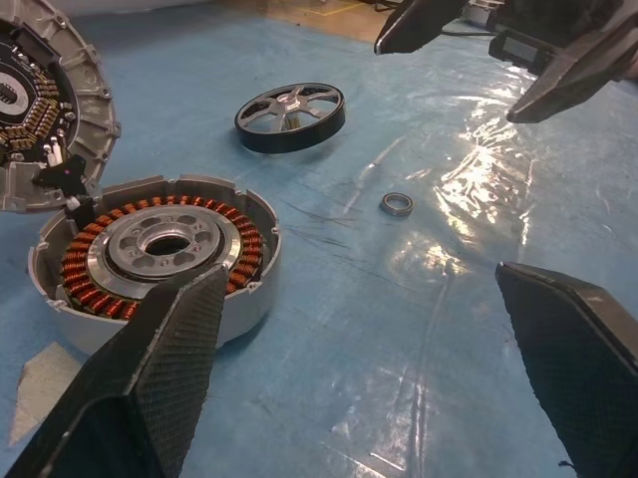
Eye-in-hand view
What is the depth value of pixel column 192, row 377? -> Looks like 7.9 centimetres.
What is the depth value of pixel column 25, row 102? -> Looks like 15.3 centimetres.
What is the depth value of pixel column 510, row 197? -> Looks like 27.4 centimetres.
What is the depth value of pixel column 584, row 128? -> Looks like 38.9 centimetres.
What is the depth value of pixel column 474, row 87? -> Looks like 44.9 centimetres.
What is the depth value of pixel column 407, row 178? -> Looks like 27.7 centimetres.
